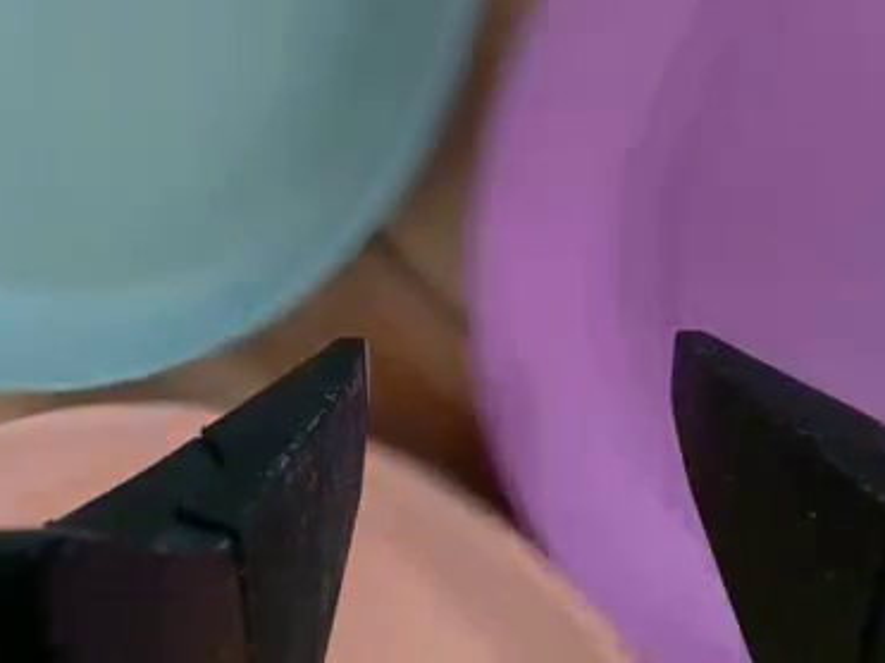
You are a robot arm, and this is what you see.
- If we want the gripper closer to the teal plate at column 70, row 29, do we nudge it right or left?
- left
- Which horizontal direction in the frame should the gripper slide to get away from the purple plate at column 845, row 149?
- left
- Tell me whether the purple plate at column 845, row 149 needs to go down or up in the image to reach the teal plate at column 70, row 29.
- up
